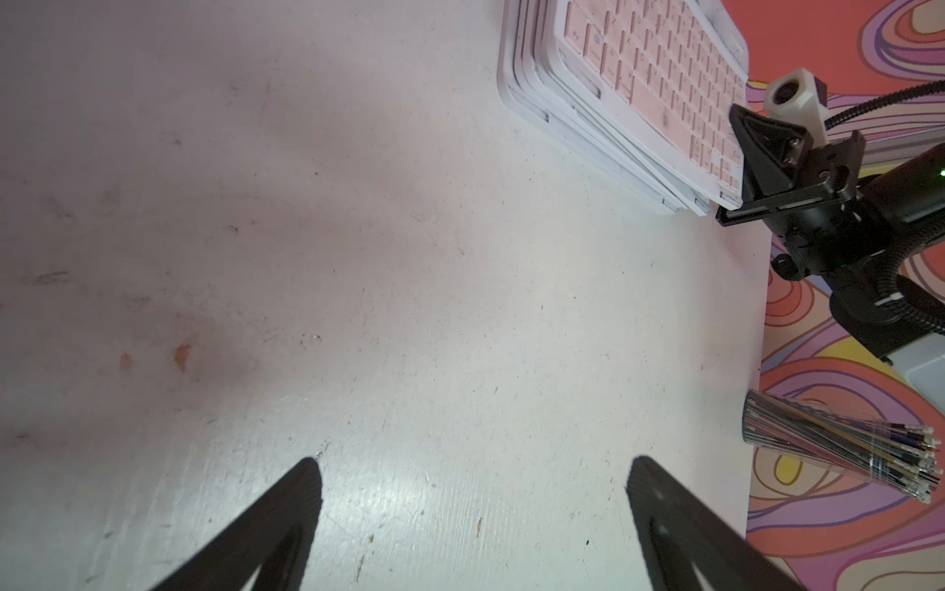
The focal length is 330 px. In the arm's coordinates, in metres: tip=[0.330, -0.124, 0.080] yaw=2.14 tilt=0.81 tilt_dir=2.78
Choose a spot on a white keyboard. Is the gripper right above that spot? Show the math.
White keyboard: at (625, 75)
Going straight down, the gripper lands at: (377, 410)
Gap right in the image ≈ 0.145 m
Gap up in the image ≈ 0.173 m
Image right, in the arm's axes = (cos(yaw), sin(yaw)) = (cos(2.14), sin(2.14)) = (-0.539, 0.842)
Image up, in the arm's axes = (-sin(yaw), cos(yaw)) = (-0.842, -0.539)
Move = gap right × image right + gap up × image up = 0.145 × (-0.539, 0.842) + 0.173 × (-0.842, -0.539) = (-0.224, 0.029) m
Target = tip + move = (0.330, -0.124) + (-0.224, 0.029) = (0.106, -0.095) m
Length of the move = √((-0.224)² + 0.029²) = 0.226 m
Lined up (within 0.02 m)? 0.226 ≥ 0.02, so no
